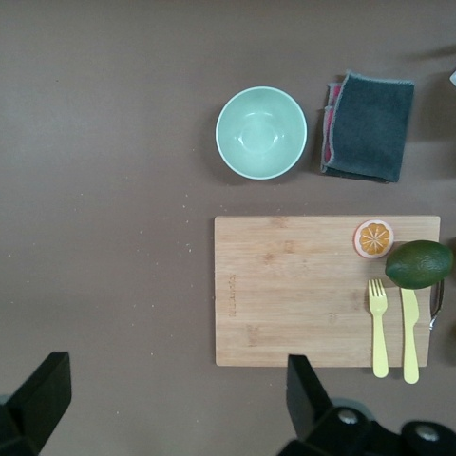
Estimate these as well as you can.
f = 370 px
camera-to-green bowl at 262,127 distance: 21 inches
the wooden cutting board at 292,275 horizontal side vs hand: Right
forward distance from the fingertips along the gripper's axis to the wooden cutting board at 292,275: 15 inches
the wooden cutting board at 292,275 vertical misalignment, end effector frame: 2 inches down
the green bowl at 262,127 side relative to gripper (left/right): Right
